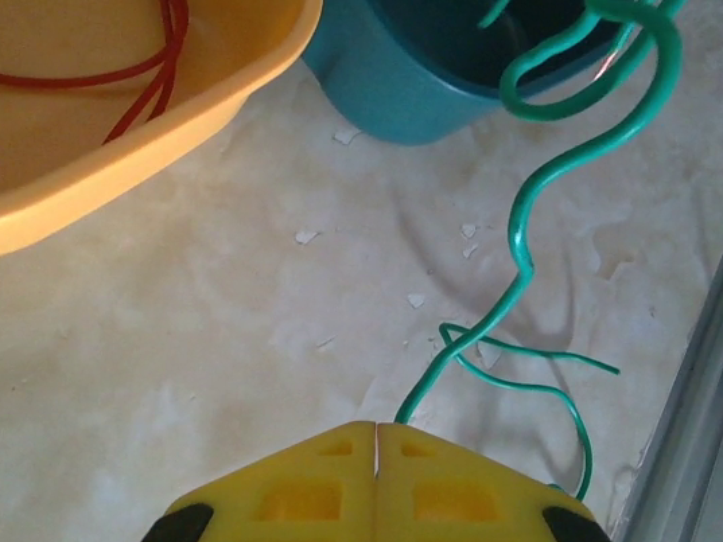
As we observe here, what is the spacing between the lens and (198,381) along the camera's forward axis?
18.0 centimetres

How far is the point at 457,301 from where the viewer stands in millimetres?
235

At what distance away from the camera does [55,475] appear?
15.7 centimetres

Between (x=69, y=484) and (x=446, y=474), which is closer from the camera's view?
(x=446, y=474)

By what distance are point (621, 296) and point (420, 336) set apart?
0.432 ft

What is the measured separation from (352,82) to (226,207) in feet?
0.22

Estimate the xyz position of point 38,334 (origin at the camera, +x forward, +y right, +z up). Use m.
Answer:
(0.163, -0.099, -0.019)

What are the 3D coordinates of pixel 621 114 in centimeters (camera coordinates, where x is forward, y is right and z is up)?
(32.6, 16.4, 9.8)

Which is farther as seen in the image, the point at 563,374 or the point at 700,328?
the point at 700,328

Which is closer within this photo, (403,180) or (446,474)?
(446,474)

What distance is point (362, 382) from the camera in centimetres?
20.6

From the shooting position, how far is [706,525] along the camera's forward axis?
0.878 feet

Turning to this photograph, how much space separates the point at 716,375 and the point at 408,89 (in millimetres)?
256

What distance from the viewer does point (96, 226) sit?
0.18m

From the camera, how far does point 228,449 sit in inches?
7.04

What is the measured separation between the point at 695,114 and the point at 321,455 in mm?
401

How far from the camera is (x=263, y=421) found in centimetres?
18.6

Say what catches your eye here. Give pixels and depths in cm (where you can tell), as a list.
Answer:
- teal tub [395, 80]: 18.5 cm
- trailing green cable [519, 244]
- red cables [167, 24]
- orange tub [127, 187]
